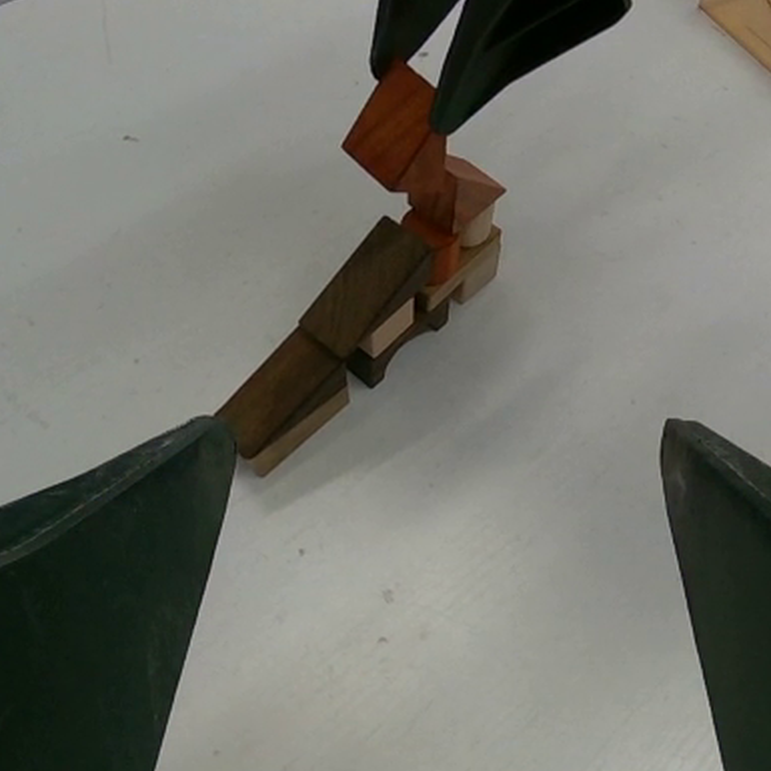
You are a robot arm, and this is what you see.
Q1. Length of the reddish-brown wooden block at [391, 131]? Answer in a sentence.
A1. I make the reddish-brown wooden block at [391, 131] about 4.0 cm.

Q2. What depth would a depth sensor at the camera report for the reddish-brown wooden block at [391, 131]? Tell me briefly.
A2. Approximately 29.5 cm.

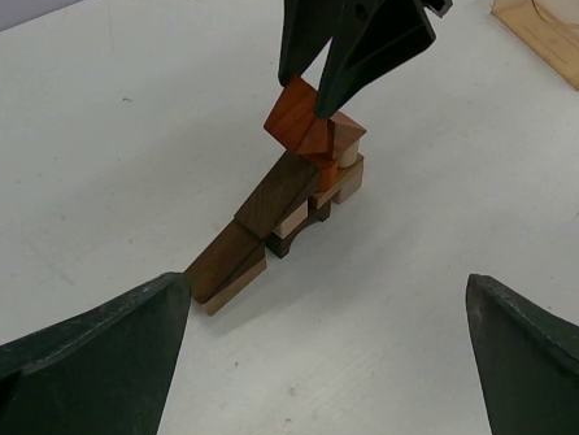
Q3. Length of the block at [291, 181]? Answer in a sentence.
A3. I make the block at [291, 181] about 6.4 cm.

Q4. What depth would a depth sensor at the camera report for the block at [291, 181]? Tell me briefly.
A4. Approximately 36.4 cm.

